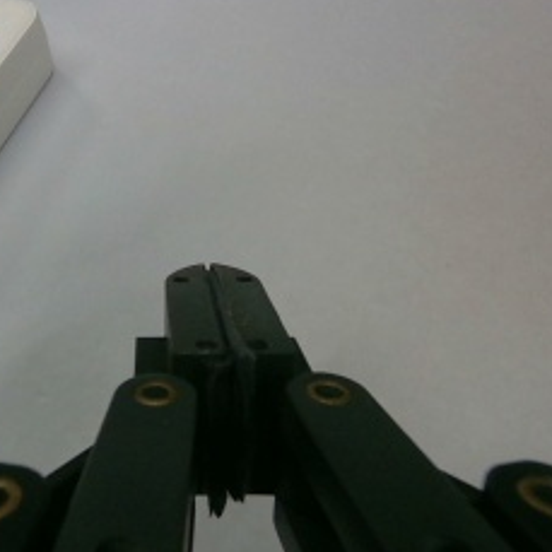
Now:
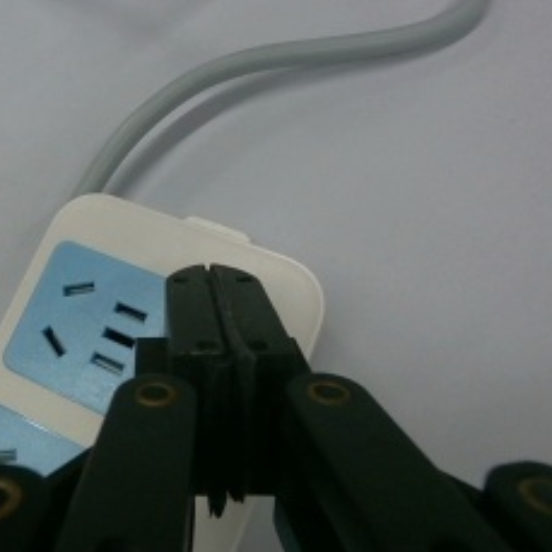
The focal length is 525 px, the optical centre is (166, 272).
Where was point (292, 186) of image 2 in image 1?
[53, 14]
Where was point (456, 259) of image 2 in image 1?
[140, 40]
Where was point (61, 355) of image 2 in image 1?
out of view
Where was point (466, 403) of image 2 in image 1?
[135, 99]
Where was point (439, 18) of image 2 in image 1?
out of view
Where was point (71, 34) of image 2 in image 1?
out of view
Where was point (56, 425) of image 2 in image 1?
out of view
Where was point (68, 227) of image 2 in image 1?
out of view
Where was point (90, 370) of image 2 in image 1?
out of view
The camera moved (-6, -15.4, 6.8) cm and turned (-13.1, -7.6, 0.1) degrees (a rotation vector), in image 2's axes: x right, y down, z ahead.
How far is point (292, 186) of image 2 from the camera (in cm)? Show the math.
Match in image 1: (53, 14)
Lens distortion: small
Corrected for the turn = (53, 14) rotated by (13.1, 7.6, -0.1) degrees = (112, -149)
Disparity in y = -149 - 186 = -335 px
Pixels from centre = -149 - 272 = -421 px
Depth = (focal length * move down - pixels from centre * move ahead) / disparity = (525 * (-15.4) - (-421) * 6.8) / (-335) = (-8085 - (-2862.8)) / (-335) = -5222.2 / (-335) = 15.6 cm
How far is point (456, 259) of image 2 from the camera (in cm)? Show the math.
Match in image 1: (140, 40)
Lens distortion: small
Corrected for the turn = (140, 40) rotated by (13.1, 7.6, -0.1) degrees = (211, -124)
Disparity in y = -124 - 259 = -383 px
Pixels from centre = -124 - 272 = -396 px
Depth = (focal length * move down - pixels from centre * move ahead) / disparity = (525 * (-15.4) - (-396) * 6.8) / (-383) = (-8085 - (-2692.8)) / (-383) = -5392.2 / (-383) = 14.1 cm
